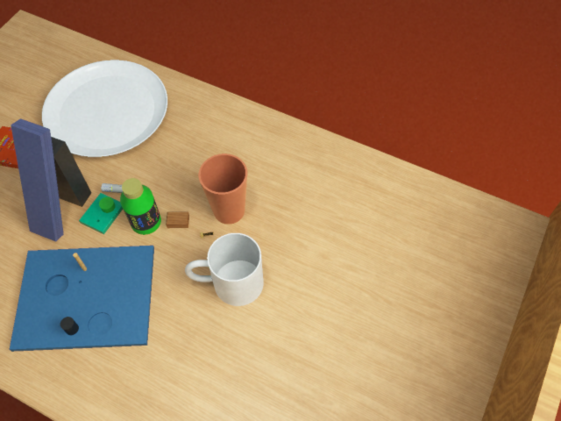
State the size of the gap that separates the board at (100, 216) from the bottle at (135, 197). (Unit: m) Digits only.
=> 0.02
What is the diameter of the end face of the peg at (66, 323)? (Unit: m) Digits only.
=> 0.02
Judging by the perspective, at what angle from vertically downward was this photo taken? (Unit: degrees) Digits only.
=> 31
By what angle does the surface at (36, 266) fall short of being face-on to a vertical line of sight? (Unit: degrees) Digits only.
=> 0
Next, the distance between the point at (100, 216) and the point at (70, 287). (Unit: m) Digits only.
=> 0.13
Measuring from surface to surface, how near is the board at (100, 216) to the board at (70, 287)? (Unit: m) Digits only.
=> 0.03
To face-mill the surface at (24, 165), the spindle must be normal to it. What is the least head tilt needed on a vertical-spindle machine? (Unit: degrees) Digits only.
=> 69
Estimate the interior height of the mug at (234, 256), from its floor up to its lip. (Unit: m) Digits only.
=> 0.09
